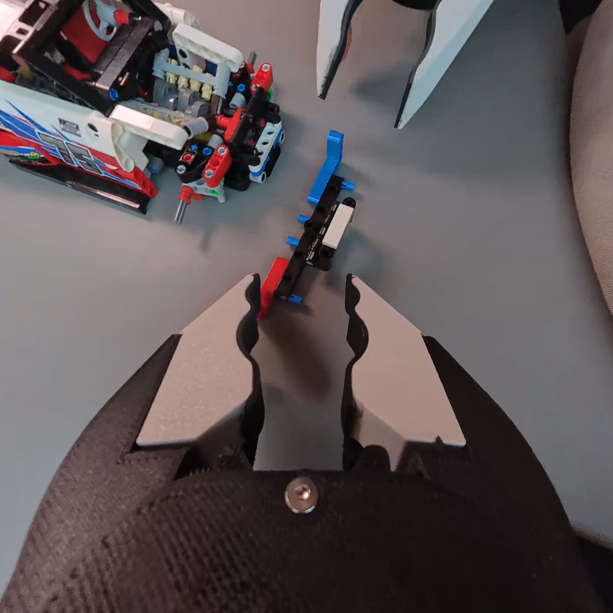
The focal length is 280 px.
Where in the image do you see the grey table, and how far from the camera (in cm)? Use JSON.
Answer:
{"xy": [79, 313], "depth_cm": 16.4}

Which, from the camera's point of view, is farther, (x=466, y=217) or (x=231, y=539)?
(x=466, y=217)

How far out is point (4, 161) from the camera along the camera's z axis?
0.617ft

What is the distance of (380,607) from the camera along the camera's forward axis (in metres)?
0.039

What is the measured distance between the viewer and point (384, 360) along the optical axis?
8.4 centimetres

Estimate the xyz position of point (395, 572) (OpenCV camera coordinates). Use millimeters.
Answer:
(13, 40, 42)

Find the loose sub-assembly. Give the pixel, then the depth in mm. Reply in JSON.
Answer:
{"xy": [316, 223], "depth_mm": 164}

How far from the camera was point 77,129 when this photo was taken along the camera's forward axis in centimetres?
14.2

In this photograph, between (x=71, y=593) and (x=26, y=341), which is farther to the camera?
(x=26, y=341)

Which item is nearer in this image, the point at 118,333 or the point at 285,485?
the point at 285,485

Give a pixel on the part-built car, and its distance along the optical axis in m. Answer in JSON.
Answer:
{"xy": [115, 115], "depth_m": 0.138}

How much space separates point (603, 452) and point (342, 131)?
9.33 inches

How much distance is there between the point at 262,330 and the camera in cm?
16.1

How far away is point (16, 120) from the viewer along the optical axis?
5.90 inches

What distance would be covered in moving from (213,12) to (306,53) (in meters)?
0.086

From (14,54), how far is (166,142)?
67 mm

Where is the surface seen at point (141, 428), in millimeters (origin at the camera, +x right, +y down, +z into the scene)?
(-38, 28, 65)

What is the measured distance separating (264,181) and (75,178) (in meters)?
0.122

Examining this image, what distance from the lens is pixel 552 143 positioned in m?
0.186

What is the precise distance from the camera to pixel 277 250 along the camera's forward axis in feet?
0.565
